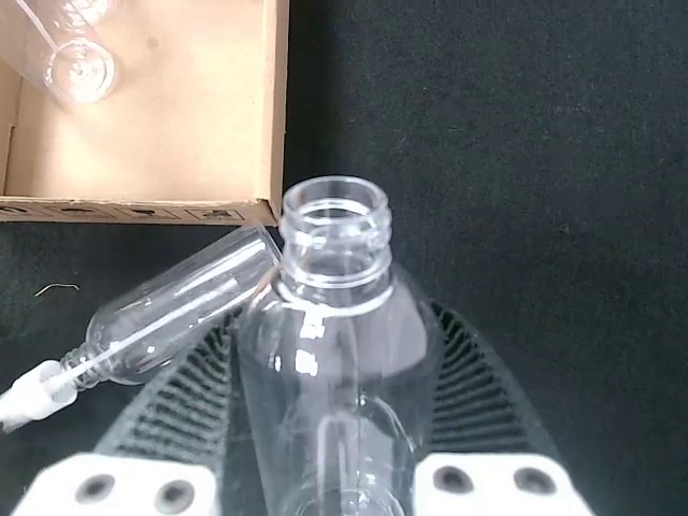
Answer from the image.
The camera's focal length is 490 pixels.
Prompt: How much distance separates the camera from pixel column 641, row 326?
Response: about 24.7 cm

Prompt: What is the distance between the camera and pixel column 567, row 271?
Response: about 25.2 cm

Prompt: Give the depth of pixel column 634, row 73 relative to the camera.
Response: about 27.0 cm

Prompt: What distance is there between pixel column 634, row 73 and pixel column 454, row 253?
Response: about 14.4 cm

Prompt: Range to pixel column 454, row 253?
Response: about 25.4 cm

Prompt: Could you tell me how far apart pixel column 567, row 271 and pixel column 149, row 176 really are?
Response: about 22.6 cm

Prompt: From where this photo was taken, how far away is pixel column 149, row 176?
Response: about 26.6 cm

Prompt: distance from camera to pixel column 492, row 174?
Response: about 26.1 cm

